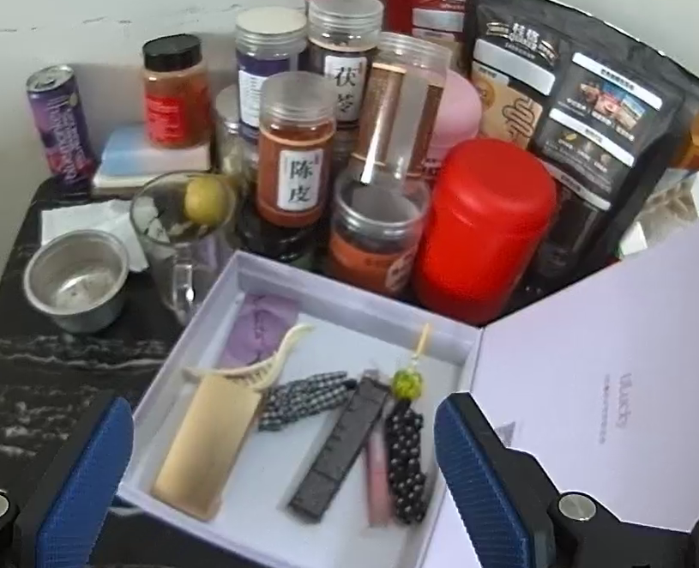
The camera sees the gold bar-shaped case seen at (x=205, y=456) at a depth of 338 mm.
Between the black ruler-like bar seen at (x=343, y=456) and the lemon seen at (x=207, y=202), the one lying at greater depth is the lemon.
The distance from the camera to the spot at pixel (x=16, y=253) is 485 mm.
Of the purple packet seen at (x=261, y=328) and the open white box seen at (x=346, y=555), the one in front from the camera's view is the open white box.
The distance from the lemon seen at (x=207, y=202) to the red canister seen at (x=484, y=238) is 259 mm.
